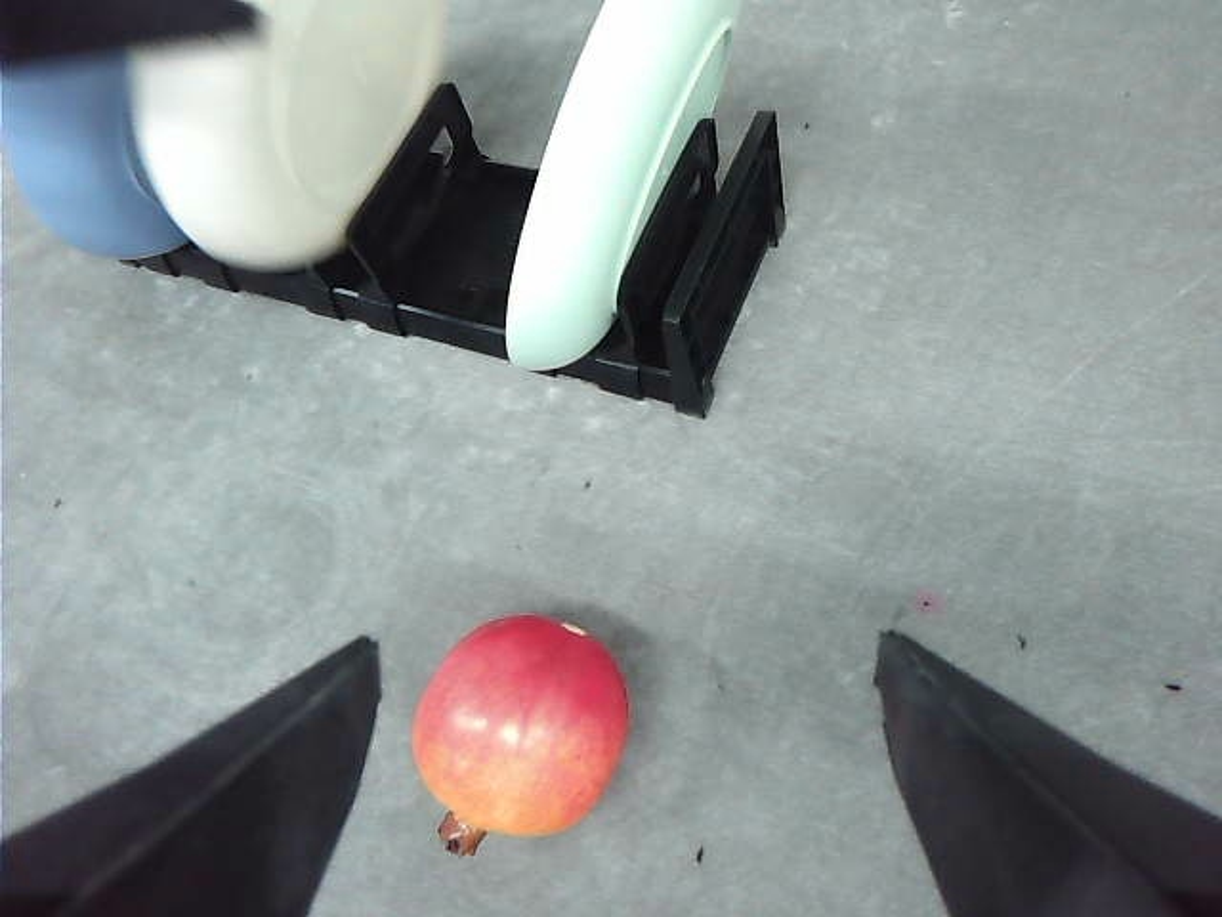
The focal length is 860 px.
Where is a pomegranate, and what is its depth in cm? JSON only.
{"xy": [522, 725], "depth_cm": 29.7}
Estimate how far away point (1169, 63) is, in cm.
45.4
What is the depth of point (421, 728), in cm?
31.6
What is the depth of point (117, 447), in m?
0.48
